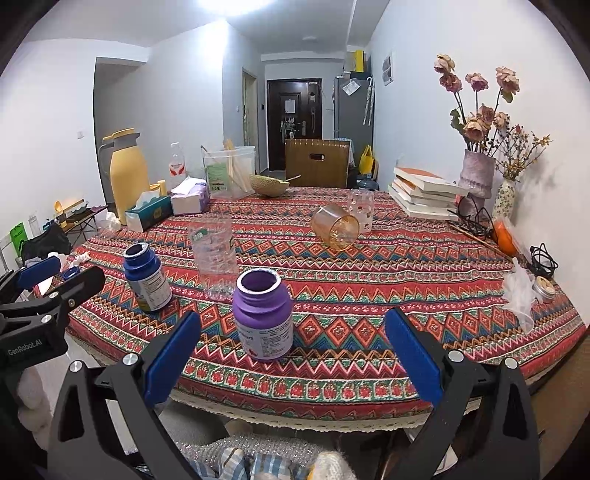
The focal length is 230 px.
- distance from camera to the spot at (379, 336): 26 centimeters.
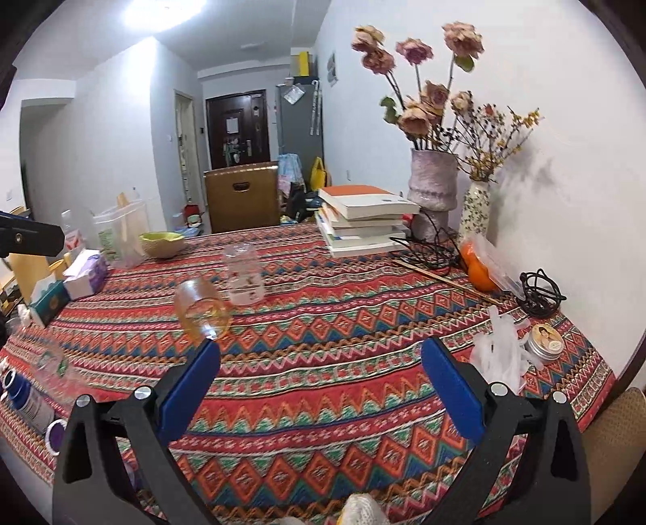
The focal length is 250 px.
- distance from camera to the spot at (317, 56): 223 centimeters.
